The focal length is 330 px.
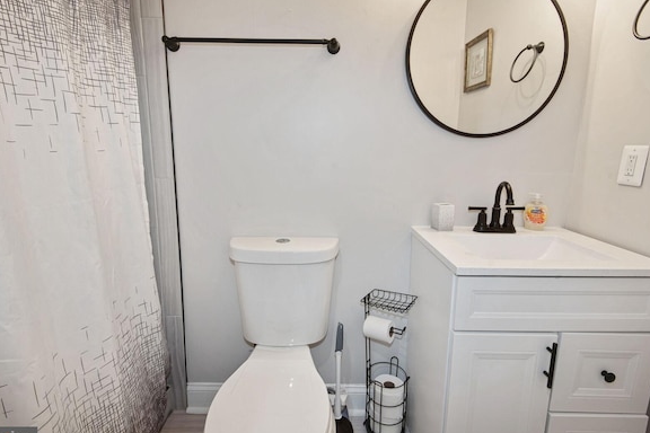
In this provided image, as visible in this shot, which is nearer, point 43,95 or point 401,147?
point 43,95

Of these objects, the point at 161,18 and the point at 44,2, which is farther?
the point at 161,18

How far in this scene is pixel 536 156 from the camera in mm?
1316

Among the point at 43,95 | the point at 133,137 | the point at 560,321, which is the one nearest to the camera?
the point at 43,95

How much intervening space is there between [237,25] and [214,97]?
0.28 metres

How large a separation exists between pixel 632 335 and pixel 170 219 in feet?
5.13

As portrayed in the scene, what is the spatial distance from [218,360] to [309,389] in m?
0.65

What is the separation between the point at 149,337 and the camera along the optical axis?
48.0 inches

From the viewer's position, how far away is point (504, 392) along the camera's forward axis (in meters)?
0.95

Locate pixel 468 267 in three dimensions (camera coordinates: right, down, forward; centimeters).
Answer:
(38, 13, 87)

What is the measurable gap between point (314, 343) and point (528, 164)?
3.64 feet

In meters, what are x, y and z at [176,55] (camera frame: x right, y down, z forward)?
(-0.57, -0.62, 1.24)

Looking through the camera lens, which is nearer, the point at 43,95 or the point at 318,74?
the point at 43,95

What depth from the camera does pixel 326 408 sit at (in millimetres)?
942

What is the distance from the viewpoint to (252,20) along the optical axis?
1.22 metres

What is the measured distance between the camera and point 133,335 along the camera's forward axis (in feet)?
3.70

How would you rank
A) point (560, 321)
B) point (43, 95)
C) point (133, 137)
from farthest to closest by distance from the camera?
1. point (133, 137)
2. point (560, 321)
3. point (43, 95)

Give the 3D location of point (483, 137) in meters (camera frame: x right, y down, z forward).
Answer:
(0.62, -0.31, 1.29)

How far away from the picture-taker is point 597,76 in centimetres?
122

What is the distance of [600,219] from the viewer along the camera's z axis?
1.19 m

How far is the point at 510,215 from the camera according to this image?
4.16 feet

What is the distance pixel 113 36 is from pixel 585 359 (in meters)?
1.71

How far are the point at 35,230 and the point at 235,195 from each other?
0.68 m
